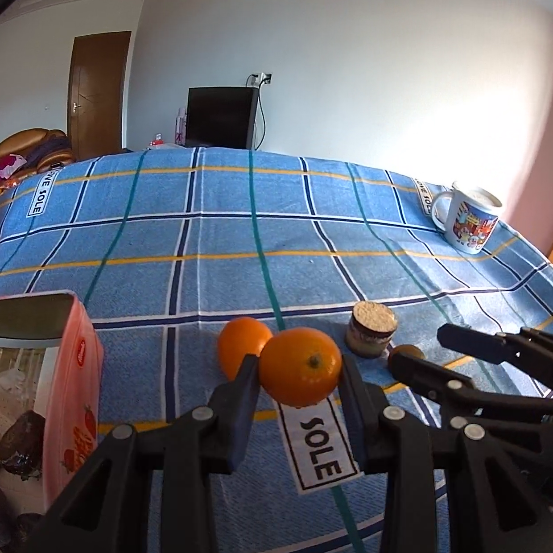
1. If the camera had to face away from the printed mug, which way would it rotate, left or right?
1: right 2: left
2: left
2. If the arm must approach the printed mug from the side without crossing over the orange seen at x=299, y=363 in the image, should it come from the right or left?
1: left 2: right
2: right
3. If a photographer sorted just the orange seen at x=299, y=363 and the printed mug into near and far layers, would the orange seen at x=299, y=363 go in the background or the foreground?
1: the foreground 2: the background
1: the foreground
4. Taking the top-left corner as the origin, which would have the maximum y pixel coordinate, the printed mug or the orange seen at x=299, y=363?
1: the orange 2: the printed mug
1: the orange
